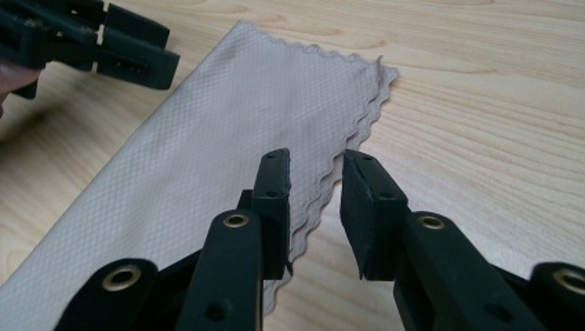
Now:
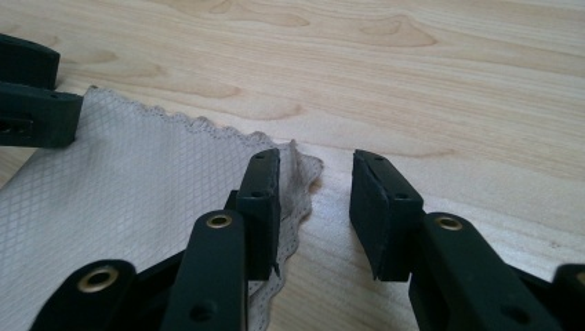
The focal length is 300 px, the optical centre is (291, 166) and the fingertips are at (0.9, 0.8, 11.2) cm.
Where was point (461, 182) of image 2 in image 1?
[498, 88]
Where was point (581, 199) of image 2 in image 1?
out of view
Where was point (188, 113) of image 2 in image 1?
[304, 42]
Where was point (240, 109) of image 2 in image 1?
[340, 42]
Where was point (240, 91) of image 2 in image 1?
[340, 31]
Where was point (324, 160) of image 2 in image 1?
[399, 73]
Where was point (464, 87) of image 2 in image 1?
[510, 31]
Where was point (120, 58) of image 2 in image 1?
[251, 10]
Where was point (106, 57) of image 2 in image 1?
[241, 9]
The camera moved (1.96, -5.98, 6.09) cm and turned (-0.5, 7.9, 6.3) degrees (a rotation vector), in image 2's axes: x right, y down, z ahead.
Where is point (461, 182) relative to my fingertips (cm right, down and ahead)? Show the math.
Same point in image 1: (498, 88)
Lens distortion: small
With the camera's turn undone = (498, 88) rotated by (0.5, -7.9, -6.3) degrees = (434, 73)
Disparity in y = 73 - 182 = -109 px
Pixels from centre = 73 - 166 = -93 px
Depth = (focal length * move down - pixels from centre * move ahead) / disparity = (300 * (-5.98) - (-93) * 6.09) / (-109) = (-1794 - (-566.37)) / (-109) = -1227.63 / (-109) = 11.3 cm
Right of the camera = (x - centre x) * depth / focal length = (461 - 291) * 11.3 / 300 = 6.4 cm
Down from the camera = (y - centre y) * depth / focal length = (182 - 166) * 11.3 / 300 = 0.6 cm
From the fingertips = (right, down, depth) - fingertips = (6.4, 0.6, 11.3) - (0.9, 0.8, 11.2) = (5.5, -0.2, 0.1) cm
If I closed now, would that point be between the fingertips? no
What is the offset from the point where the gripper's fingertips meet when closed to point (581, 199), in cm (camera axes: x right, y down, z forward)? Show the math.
Same point in image 1: out of view, so can't triangulate
Estimated depth ≈ 10.2 cm
Right of the camera = (x - centre x) * depth / focal length = (581 - 291) * 10.2 / 300 = 9.9 cm
Down from the camera = (y - centre y) * depth / focal length = (199 - 166) * 10.2 / 300 = 1.1 cm
From the fingertips = (right, down, depth) - fingertips = (9.9, 1.1, 10.2) - (0.9, 0.8, 11.2) = (9.0, 0.3, -1.0) cm
If I closed now, would that point be between the fingertips? no
